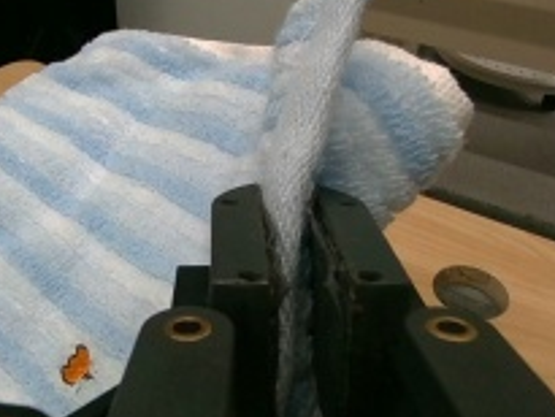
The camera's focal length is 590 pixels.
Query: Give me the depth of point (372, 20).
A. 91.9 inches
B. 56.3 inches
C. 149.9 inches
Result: B
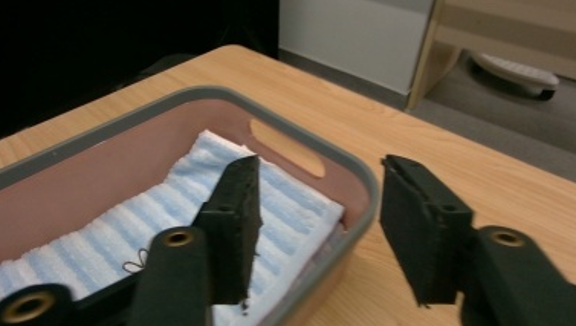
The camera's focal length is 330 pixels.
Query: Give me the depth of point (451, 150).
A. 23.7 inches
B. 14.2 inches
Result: B
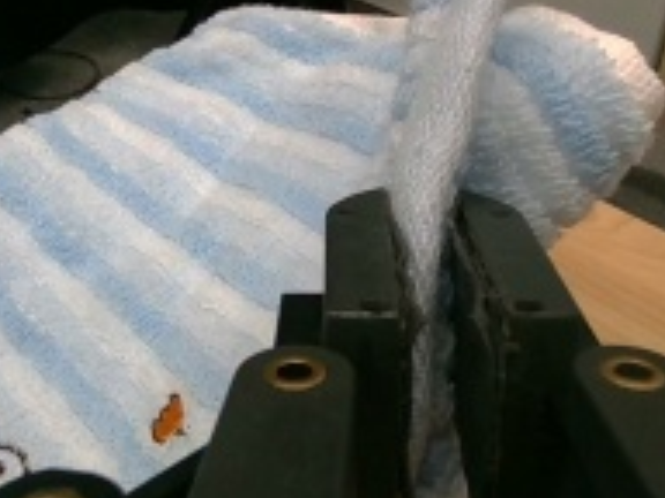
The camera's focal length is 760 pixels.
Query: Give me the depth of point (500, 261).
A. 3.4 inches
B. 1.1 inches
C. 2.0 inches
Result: A
